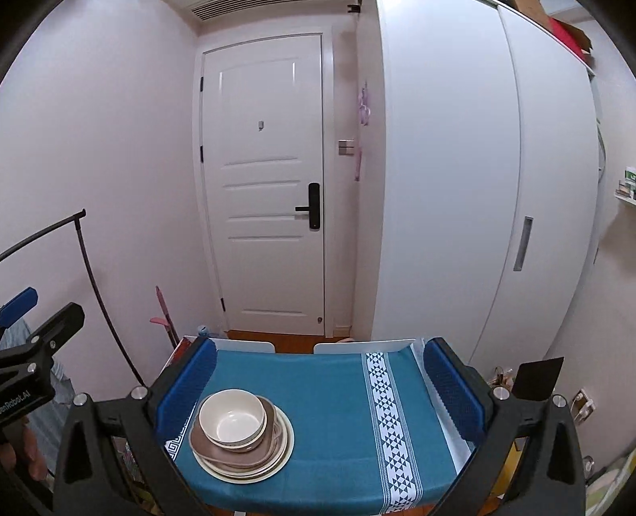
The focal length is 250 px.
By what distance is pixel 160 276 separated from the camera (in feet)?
3.670

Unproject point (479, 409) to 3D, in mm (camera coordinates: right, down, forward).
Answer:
(56, 51, 59)

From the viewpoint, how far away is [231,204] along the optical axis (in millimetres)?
1505

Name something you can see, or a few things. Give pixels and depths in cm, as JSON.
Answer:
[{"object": "brown plate", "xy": [201, 441], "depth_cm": 32.8}, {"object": "teal tablecloth", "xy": [329, 401], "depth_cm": 47.7}, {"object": "round cream plate", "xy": [286, 453], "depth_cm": 33.9}, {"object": "cream bowl", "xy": [232, 421], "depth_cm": 38.2}]

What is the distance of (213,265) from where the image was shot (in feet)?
5.453

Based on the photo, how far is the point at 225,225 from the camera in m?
1.561

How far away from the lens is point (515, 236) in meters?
0.641

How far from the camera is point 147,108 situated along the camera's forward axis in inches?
34.72

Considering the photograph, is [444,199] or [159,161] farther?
[159,161]

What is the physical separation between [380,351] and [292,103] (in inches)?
53.51

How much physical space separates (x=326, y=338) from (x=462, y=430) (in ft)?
5.868

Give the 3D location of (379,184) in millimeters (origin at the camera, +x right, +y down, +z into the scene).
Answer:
(187, -227, 714)

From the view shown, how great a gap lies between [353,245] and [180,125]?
136.1 cm

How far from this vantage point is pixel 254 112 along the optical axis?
127.2 cm

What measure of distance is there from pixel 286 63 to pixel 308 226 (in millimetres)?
1063

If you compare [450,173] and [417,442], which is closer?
[417,442]

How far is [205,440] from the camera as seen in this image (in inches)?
13.11

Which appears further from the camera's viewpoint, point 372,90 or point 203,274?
point 203,274
